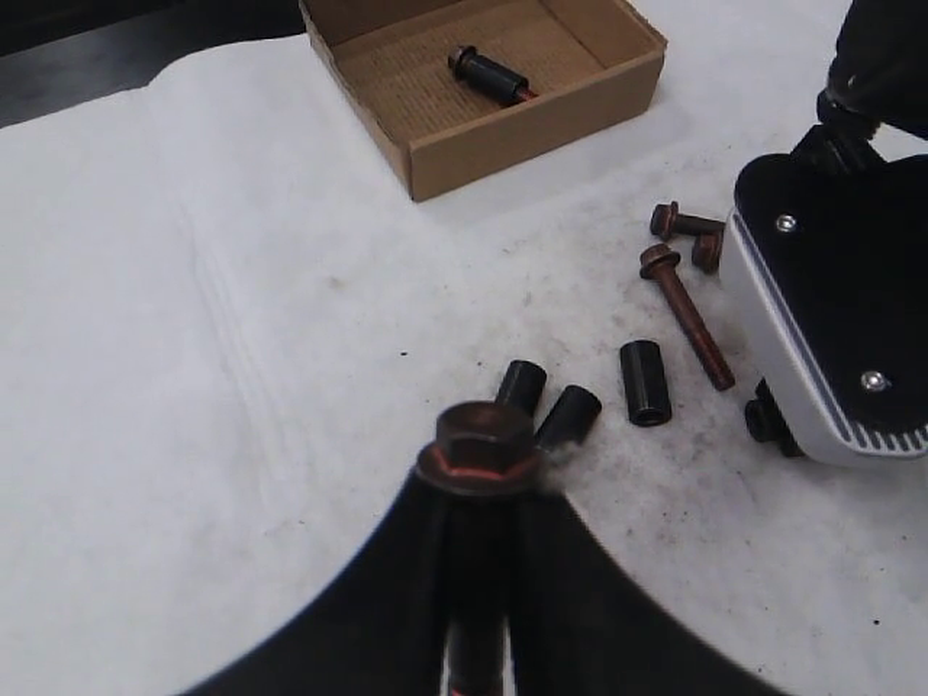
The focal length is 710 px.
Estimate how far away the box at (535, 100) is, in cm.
39.6
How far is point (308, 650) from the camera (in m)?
0.066
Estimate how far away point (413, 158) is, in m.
0.351
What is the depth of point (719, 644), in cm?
25.9
